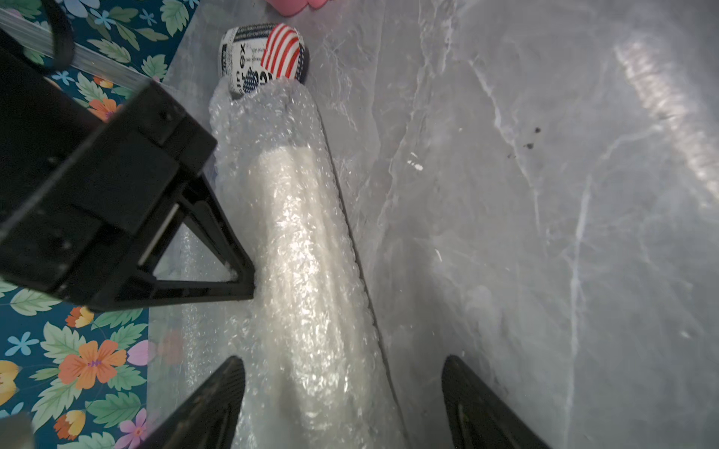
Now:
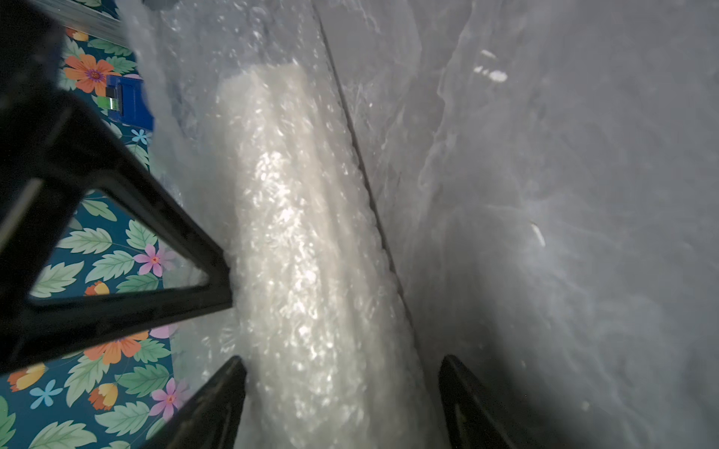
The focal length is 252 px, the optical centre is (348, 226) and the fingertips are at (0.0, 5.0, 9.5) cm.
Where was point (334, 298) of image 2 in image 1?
[329, 282]
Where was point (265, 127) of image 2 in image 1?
[291, 182]
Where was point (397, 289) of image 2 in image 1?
[364, 288]
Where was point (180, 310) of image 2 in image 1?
[223, 294]
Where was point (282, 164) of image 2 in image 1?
[300, 204]
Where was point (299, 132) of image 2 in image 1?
[310, 187]
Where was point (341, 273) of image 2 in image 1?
[333, 268]
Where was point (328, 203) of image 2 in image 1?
[326, 229]
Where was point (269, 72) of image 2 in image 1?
[294, 151]
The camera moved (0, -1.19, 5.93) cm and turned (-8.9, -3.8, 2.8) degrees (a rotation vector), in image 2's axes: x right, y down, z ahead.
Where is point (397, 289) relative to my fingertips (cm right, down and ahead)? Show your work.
Same point in image 1: (364, 288)
Lens distortion: small, but non-square pixels can throw off triangulation
Depth ≈ 11.6 cm
Right of the camera = (x - centre x) × depth / focal length = (397 - 348) × 11.6 / 252 = 2.3 cm
Down from the camera = (y - centre y) × depth / focal length = (289 - 226) × 11.6 / 252 = 2.9 cm
Offset = (right, down, depth) - fingertips = (2.3, 2.9, 11.6) - (0.0, 5.0, 9.5) = (2.3, -2.1, 2.1) cm
Between the fingers? no
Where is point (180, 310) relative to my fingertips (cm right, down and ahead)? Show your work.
Same point in image 1: (223, 294)
Lens distortion: small
With the camera's turn undone = (223, 294) rotated by (8.9, 3.8, -2.8) degrees = (249, 257)
Disparity in x = 249 - 180 = 69 px
Pixels from centre = 249 - 348 = -99 px
Depth = (focal length × move right - pixels from centre × move ahead) / disparity = (252 × 0 - (-99) × 5.93) / 69 = (0 - (-587.07)) / 69 = 587.07 / 69 = 8.5 cm
Right of the camera = (x - centre x) × depth / focal length = (180 - 348) × 8.5 / 252 = -5.7 cm
Down from the camera = (y - centre y) × depth / focal length = (310 - 226) × 8.5 / 252 = 2.8 cm
Offset = (right, down, depth) - fingertips = (-5.7, 2.8, 8.5) - (0.0, 5.0, 9.5) = (-5.7, -2.2, -1.0) cm
Between the fingers? no
